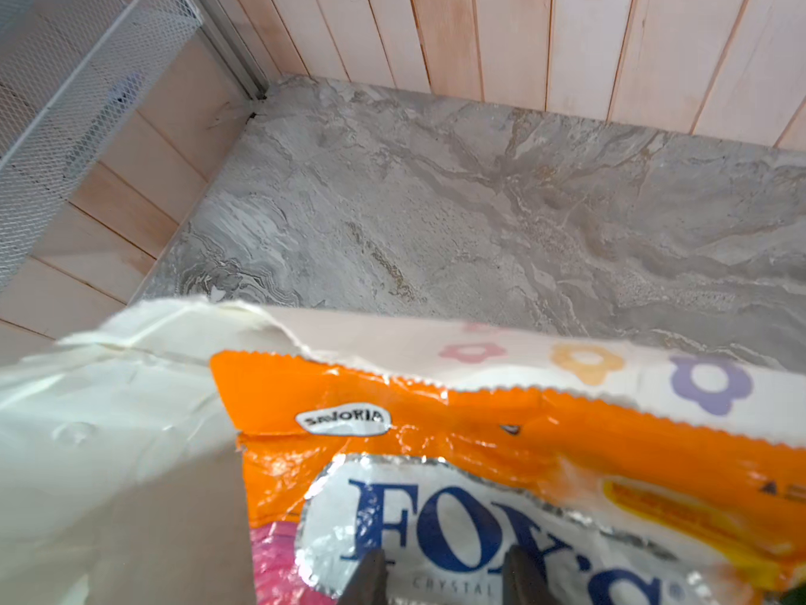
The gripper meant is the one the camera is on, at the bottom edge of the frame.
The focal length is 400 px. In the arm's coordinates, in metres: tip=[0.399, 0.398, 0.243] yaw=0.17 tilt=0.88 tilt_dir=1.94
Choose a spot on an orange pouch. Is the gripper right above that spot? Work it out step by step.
Orange pouch: at (378, 482)
Spot straight below the gripper: (450, 572)
Offset right in the picture ≈ -0.015 m
Offset up in the picture ≈ 0.019 m
Picture right, in the arm's axes = (cos(yaw), sin(yaw)) = (cos(0.17), sin(0.17)) = (0.986, 0.169)
Picture up, in the arm's axes = (-sin(yaw), cos(yaw)) = (-0.169, 0.986)
Move = offset right × picture right + offset up × picture up = -0.015 × (0.986, 0.169) + 0.019 × (-0.169, 0.986) = (-0.018, 0.016) m
Goal = tip + move = (0.399, 0.398) + (-0.018, 0.016) = (0.381, 0.414) m
Length of the move = √((-0.018)² + 0.016²) = 0.024 m
Lined up (within 0.02 m)? 0.024 ≥ 0.02, so no
